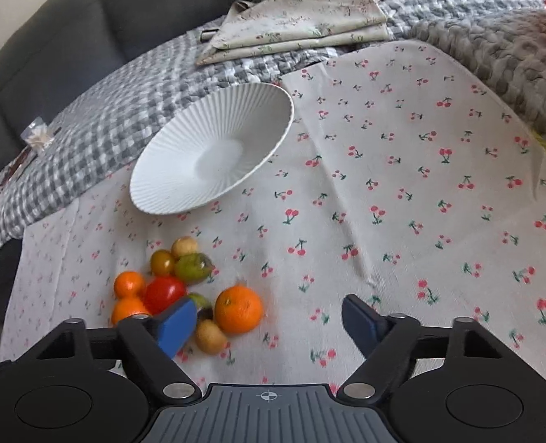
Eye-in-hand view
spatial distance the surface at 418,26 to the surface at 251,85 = 26cm
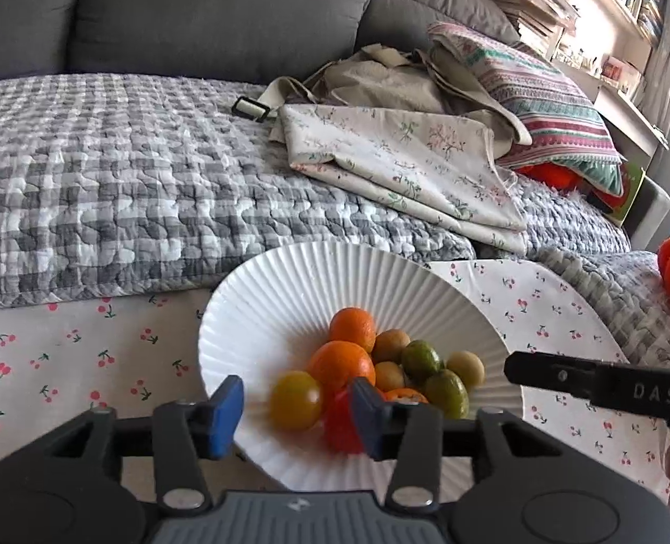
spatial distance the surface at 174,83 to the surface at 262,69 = 17cm
